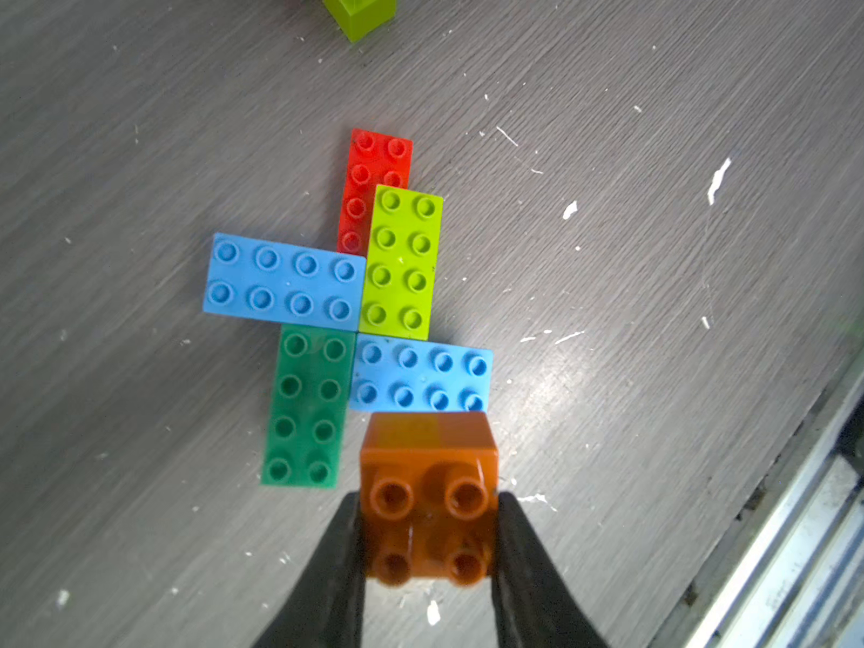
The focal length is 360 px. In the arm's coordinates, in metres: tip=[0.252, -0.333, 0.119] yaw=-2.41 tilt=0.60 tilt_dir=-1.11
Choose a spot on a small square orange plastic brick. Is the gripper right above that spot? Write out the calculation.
Small square orange plastic brick: at (429, 449)
Going straight down, the gripper lands at: (423, 516)
Offset right in the image ≈ -0.001 m
Offset up in the image ≈ 0.020 m
Image right, in the arm's axes = (cos(yaw), sin(yaw)) = (cos(-2.41), sin(-2.41)) = (-0.744, -0.668)
Image up, in the arm's axes = (-sin(yaw), cos(yaw)) = (0.668, -0.744)
Move = offset right · image right + offset up · image up = -0.001 · (-0.744, -0.668) + 0.020 · (0.668, -0.744) = (0.014, -0.014) m
Target = tip + move = (0.252, -0.333) + (0.014, -0.014) = (0.266, -0.347) m
Distance to move = √(0.014² + (-0.014)²) = 0.01980 m
Lined up (within 0.02 m)? 0.01980 < 0.02, so yes
